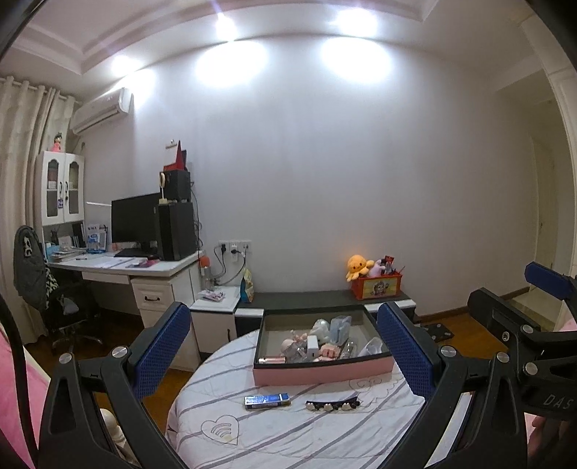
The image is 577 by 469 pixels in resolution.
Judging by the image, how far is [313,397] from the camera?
318 mm

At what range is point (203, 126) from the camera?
57.77 inches

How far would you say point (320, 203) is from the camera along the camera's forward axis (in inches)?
59.65

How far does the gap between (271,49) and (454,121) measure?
1687 mm

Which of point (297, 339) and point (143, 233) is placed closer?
point (297, 339)

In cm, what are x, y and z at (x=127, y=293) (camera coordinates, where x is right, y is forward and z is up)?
(-149.3, 166.9, -55.0)

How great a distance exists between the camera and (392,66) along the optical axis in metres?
1.380

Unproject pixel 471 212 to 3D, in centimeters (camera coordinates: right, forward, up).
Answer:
(160.4, 149.3, 20.1)

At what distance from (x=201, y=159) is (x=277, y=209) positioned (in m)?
0.670

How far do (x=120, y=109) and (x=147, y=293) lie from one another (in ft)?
5.278

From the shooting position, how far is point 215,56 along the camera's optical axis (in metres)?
1.396

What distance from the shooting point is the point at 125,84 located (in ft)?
4.655

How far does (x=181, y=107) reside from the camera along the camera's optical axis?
1.450 metres

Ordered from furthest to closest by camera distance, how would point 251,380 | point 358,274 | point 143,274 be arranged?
point 358,274
point 143,274
point 251,380

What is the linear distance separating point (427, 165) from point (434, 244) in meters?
0.617

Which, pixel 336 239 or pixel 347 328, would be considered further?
pixel 336 239

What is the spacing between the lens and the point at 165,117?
57.45 inches
